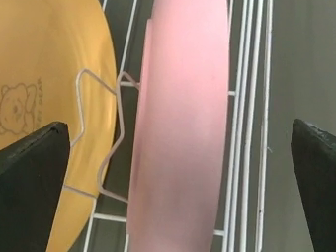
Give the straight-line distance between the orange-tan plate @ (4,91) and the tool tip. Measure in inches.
5.2 inches away.
